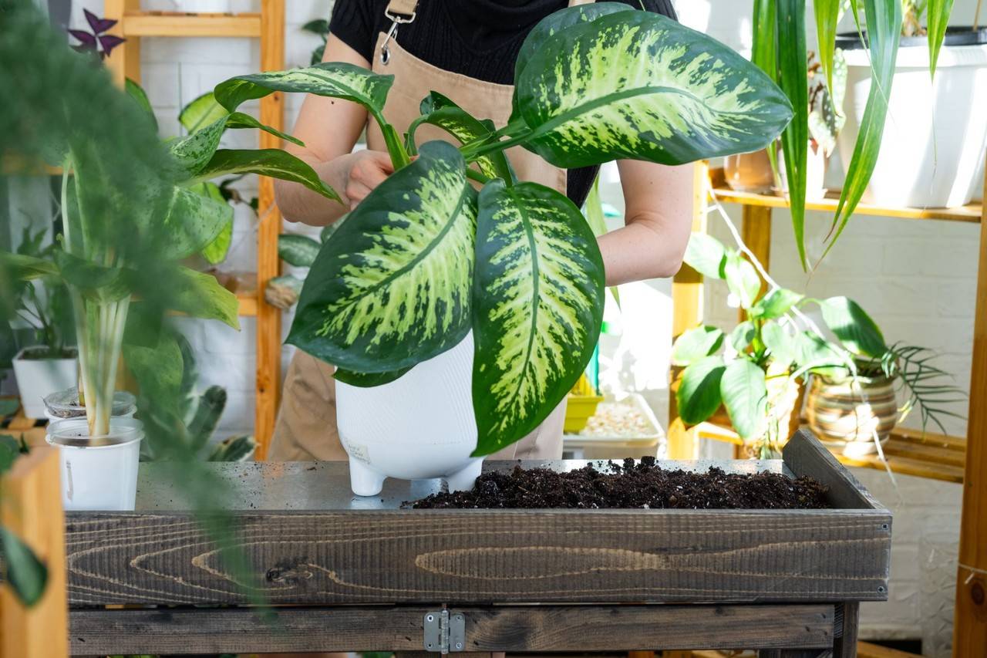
[INFO] Euclidean distance the gold patterned planter seen at x=852, y=412 to the white ceramic pot seen at x=412, y=424: 145 cm.
[INFO] farther object (the white ceramic pot seen at x=412, y=424 | the gold patterned planter): The gold patterned planter.
[INFO] the gold patterned planter width (real): 17 cm.
[INFO] width of the white ceramic pot seen at x=412, y=424: 15 cm.
[INFO] length estimate for the potted plant on shelf seen at x=796, y=355: 51 cm.
